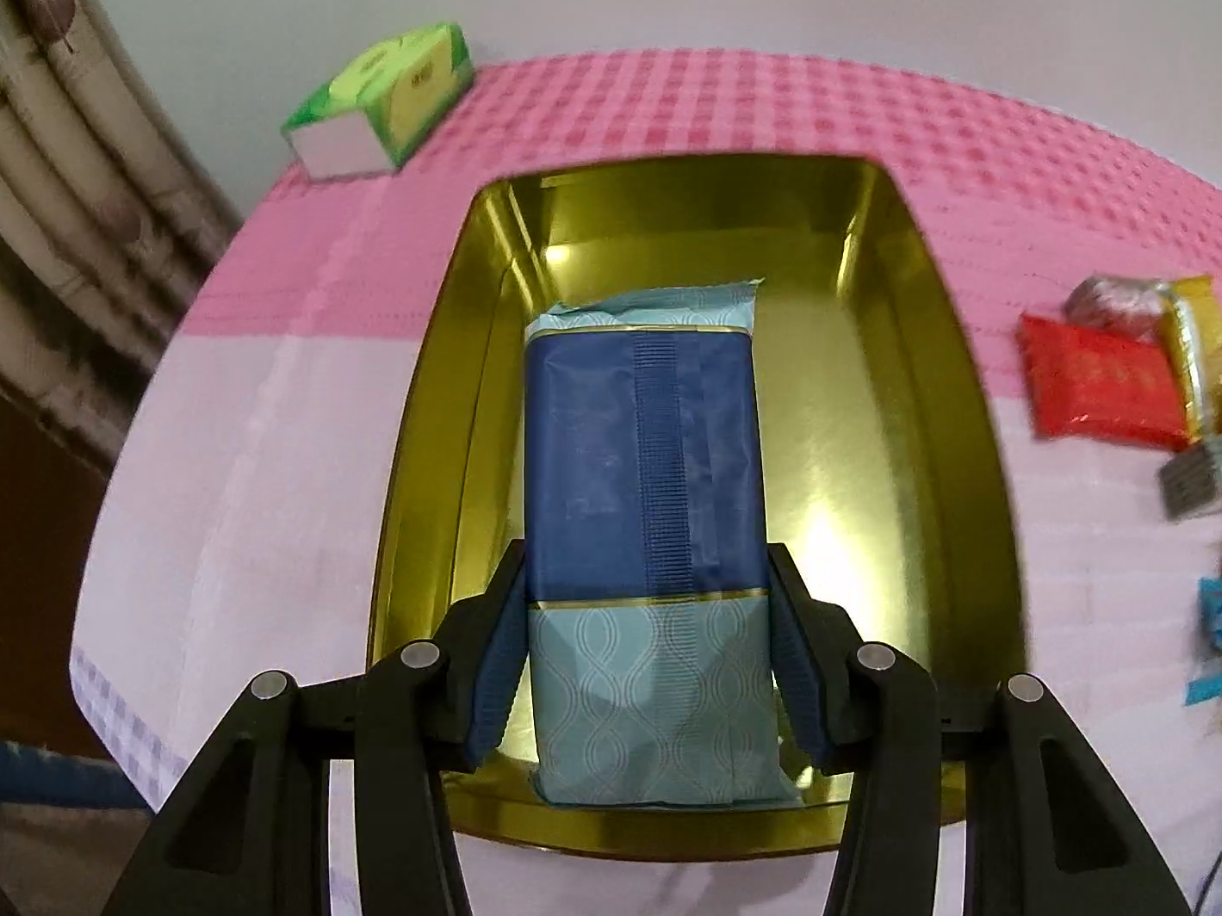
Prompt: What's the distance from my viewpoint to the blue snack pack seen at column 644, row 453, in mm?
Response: 108 mm.

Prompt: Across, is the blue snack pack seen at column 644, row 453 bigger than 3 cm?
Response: Yep.

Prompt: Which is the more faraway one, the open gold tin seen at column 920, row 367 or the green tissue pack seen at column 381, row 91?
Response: The green tissue pack.

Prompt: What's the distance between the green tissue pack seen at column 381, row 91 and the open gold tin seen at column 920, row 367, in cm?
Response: 34.3 cm.

